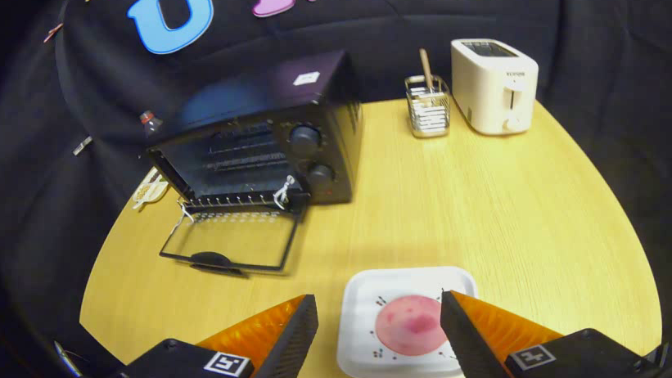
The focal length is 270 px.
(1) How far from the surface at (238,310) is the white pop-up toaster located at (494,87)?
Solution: approx 22.2 inches
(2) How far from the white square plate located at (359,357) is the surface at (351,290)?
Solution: approx 3.8 inches
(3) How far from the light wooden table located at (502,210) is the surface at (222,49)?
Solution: approx 32.2 inches
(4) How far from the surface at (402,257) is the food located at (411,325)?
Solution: approx 4.0 inches
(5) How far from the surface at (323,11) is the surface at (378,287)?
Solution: approx 28.2 inches
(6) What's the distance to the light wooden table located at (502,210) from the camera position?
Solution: The camera is 12.5 inches from the light wooden table located at (502,210).
